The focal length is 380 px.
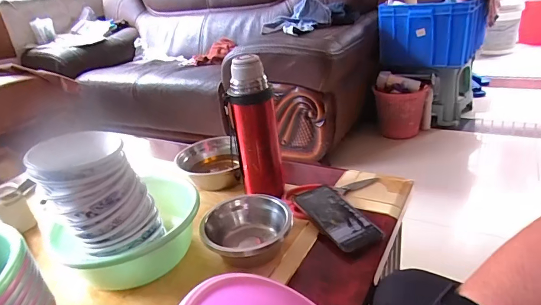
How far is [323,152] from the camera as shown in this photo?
5.535 ft

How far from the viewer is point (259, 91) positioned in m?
0.612

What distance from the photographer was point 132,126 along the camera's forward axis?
7.250ft

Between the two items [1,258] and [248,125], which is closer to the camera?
[1,258]

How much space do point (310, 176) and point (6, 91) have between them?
64.09 inches

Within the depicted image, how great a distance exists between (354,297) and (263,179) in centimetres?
29.1

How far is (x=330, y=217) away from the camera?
0.612 meters

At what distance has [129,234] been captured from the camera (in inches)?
20.30

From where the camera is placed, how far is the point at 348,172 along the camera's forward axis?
29.55 inches

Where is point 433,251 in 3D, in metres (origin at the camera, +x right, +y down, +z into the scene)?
(0.547, 0.333, 1.262)

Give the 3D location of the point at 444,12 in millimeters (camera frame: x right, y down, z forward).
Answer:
(834, -670, 1800)

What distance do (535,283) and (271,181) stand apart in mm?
486

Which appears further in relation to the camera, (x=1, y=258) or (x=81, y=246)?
(x=81, y=246)

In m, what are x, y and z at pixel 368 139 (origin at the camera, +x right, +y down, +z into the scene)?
(0.530, -0.069, 2.036)

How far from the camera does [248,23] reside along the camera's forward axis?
2.719 meters

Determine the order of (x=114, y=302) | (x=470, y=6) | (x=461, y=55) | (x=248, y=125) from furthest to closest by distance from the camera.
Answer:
(x=461, y=55) > (x=470, y=6) > (x=248, y=125) > (x=114, y=302)

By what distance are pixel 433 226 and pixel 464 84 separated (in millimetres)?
1133

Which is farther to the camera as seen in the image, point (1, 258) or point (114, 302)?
point (114, 302)

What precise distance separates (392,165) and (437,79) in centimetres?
52.9

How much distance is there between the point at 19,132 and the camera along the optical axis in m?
1.774

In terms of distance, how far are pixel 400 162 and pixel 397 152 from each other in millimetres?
62

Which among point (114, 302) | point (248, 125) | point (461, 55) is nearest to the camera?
point (114, 302)

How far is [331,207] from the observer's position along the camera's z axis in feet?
2.084
